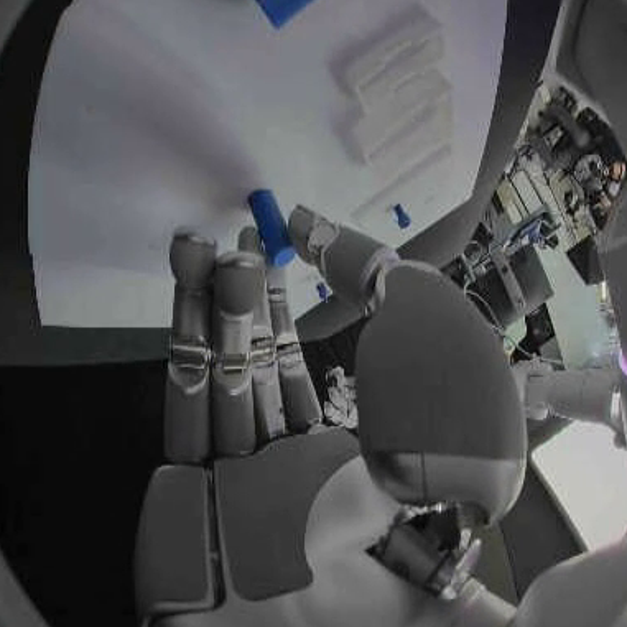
Need to know if the peg at (x=267, y=222) is further from the camera than the spot at pixel (x=288, y=71). Return a boolean. -> true
Would the spot at pixel (x=242, y=394) be farther from the viewpoint than the spot at pixel (x=372, y=201)? Return a boolean. -> false
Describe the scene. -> A grey robotic hand reaches over a white surface, with a blue cylinder by its fingertips. Other small blue items and a pale, stepped object are also on the surface. A cluttered area with equipment and cables is visible on the right.
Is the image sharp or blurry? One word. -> Blurry
Report the depth value at the spot at pixel (x=423, y=203). [millimeters] -> 227 millimeters
What's the range from the camera to the spot at pixel (x=237, y=214), in millimeters? -> 136 millimeters
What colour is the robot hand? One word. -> Grey
